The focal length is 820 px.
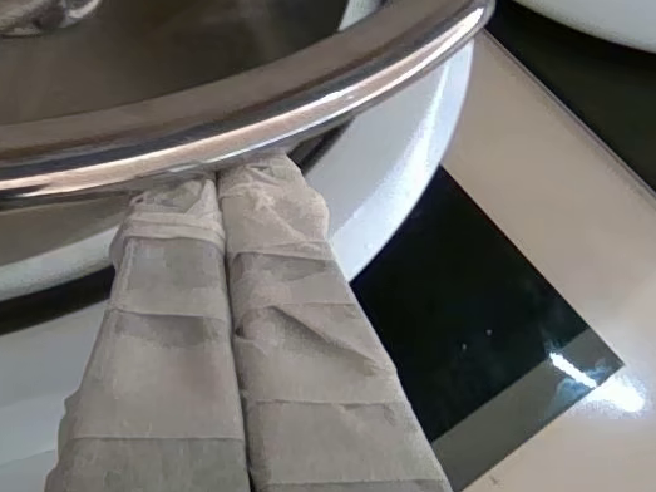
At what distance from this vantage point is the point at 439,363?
1.113ft

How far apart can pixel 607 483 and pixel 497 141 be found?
0.159 meters

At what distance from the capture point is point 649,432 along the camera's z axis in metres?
0.354

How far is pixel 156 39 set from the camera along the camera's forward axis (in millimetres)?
337

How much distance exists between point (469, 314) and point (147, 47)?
6.82 inches

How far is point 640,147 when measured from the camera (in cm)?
42.9

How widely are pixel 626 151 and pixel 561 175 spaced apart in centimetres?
3.8

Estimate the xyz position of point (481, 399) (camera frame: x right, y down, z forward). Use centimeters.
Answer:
(5.6, 5.8, 33.6)

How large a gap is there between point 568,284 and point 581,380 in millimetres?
44

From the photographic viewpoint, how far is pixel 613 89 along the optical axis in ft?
1.463

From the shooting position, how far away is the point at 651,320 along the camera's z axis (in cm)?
38.0

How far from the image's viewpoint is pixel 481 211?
384mm

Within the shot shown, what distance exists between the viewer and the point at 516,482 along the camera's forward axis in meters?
0.327

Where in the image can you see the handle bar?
(143,138)

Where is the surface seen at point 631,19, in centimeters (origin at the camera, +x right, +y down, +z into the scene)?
(14.6, -11.3, 43.8)
